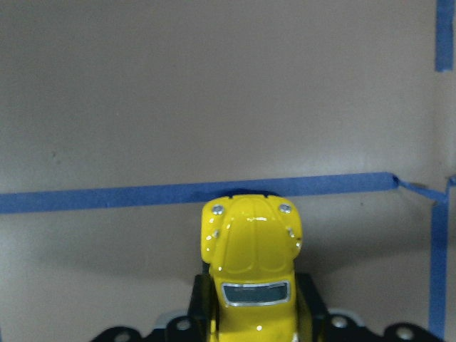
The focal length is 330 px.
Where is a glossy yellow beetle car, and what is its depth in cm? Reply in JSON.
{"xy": [251, 231], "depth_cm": 14.4}
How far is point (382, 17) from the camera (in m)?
0.169
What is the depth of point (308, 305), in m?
0.128
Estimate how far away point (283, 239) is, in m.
0.144
